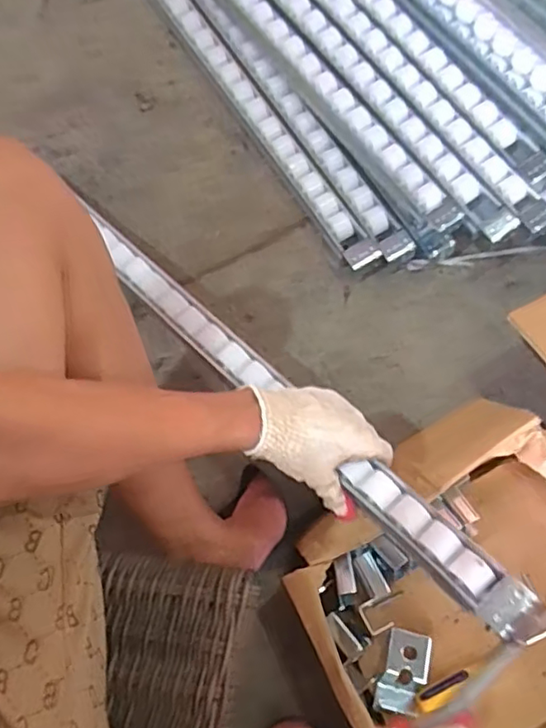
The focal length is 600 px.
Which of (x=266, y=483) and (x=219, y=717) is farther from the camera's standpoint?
(x=266, y=483)

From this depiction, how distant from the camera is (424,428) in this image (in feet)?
2.482

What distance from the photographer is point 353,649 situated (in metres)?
0.587

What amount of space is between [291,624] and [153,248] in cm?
52.6

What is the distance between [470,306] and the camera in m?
0.805

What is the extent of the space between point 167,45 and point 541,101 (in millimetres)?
564

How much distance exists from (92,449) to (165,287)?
33.6 centimetres

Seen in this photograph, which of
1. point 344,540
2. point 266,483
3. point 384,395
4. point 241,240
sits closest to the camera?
point 344,540

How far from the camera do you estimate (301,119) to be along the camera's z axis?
88.2 cm

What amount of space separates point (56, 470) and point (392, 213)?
59.6cm

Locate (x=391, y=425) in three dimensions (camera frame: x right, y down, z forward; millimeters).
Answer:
(158, 82, 775)

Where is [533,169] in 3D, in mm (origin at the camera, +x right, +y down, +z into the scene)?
(348, -255, 802)

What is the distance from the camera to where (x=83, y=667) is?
1.412 ft

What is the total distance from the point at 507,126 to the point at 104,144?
0.576 meters

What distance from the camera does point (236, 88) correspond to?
3.059ft

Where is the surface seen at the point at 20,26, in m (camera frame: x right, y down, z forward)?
(-0.417, -0.558, 1.146)

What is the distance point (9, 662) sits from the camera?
0.401m

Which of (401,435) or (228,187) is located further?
(228,187)

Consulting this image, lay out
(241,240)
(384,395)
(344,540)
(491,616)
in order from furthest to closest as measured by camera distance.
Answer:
(241,240)
(384,395)
(344,540)
(491,616)

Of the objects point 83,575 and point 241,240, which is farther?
point 241,240

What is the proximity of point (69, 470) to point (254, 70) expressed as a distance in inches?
28.92

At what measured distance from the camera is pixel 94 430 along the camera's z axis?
415 mm

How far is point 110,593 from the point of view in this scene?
0.518 metres
